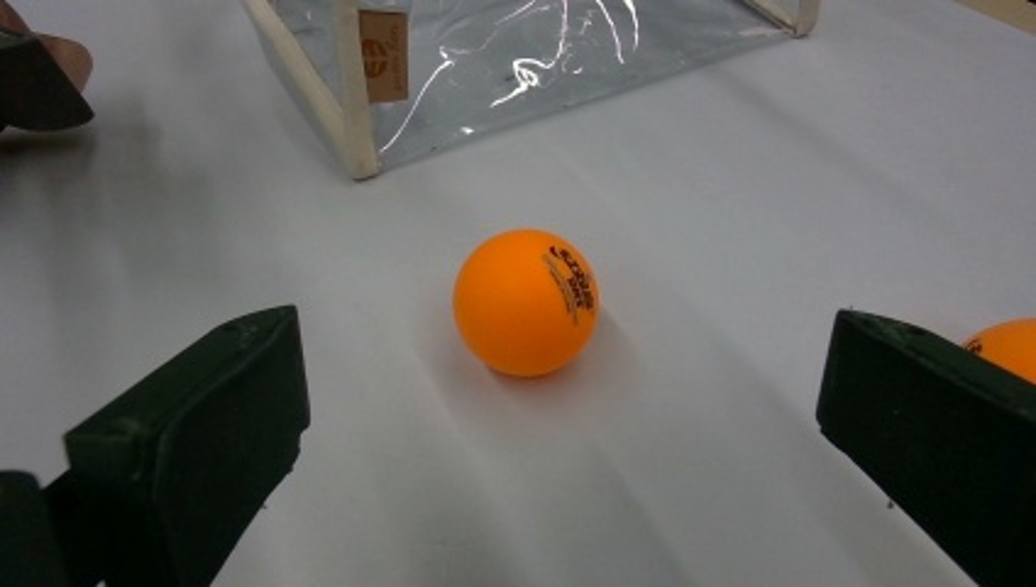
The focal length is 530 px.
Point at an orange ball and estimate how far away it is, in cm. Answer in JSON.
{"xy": [526, 299], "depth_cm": 13.0}
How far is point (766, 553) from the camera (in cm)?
12.6
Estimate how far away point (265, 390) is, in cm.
7.1
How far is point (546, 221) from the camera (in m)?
0.195
